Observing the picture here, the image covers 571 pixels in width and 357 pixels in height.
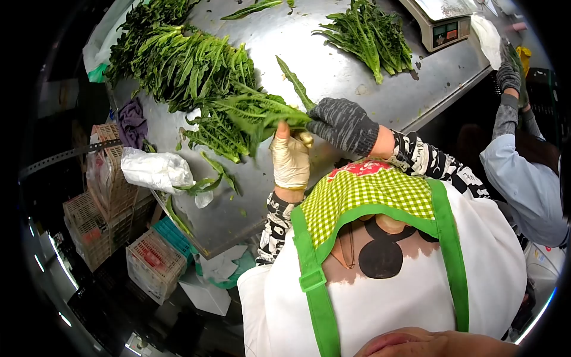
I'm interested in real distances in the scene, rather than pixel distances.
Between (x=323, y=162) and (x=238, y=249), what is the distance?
842 millimetres

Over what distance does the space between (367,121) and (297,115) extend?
118 mm

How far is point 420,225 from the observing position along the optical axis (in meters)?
0.153

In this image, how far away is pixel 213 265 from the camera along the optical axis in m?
1.080

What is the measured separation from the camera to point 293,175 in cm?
31.1

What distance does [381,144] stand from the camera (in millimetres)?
268

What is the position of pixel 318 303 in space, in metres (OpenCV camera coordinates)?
(0.023, 0.127, 0.157)

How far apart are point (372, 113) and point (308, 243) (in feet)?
1.236

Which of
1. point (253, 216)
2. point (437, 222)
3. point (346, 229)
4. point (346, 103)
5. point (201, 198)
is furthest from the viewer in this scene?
point (253, 216)

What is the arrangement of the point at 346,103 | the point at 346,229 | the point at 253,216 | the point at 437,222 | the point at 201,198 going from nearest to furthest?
the point at 437,222, the point at 346,229, the point at 346,103, the point at 201,198, the point at 253,216

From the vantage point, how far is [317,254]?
0.202m

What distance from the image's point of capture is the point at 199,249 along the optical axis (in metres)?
0.601

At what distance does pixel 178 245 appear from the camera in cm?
116.9

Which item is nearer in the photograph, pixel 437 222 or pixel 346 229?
pixel 437 222

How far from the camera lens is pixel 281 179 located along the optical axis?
1.041 feet

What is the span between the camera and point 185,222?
1.870ft

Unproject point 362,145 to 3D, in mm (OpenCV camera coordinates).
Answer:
(106, -57, 273)

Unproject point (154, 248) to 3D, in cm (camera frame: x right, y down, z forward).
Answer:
(-107.5, 51.5, 100.2)

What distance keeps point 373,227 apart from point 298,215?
4.79 inches

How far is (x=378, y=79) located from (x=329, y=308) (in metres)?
0.472

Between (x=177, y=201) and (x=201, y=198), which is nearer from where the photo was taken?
(x=201, y=198)

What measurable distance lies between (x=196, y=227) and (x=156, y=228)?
0.903 meters
